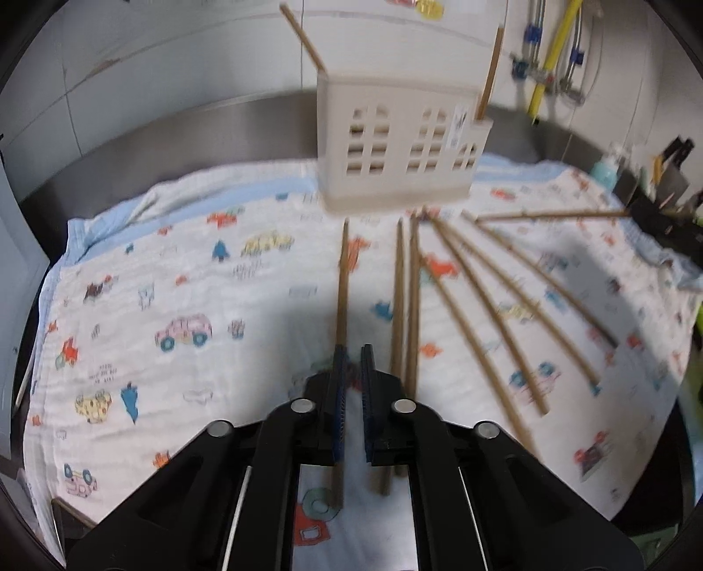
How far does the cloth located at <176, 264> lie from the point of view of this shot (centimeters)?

22.0 cm

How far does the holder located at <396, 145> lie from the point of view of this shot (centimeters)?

22.8 cm

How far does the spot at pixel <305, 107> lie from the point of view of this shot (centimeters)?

27.6 cm

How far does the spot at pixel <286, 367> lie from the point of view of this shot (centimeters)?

16.8 cm

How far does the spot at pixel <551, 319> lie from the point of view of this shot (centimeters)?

20.0 cm

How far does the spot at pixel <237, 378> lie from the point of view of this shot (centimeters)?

15.9 cm

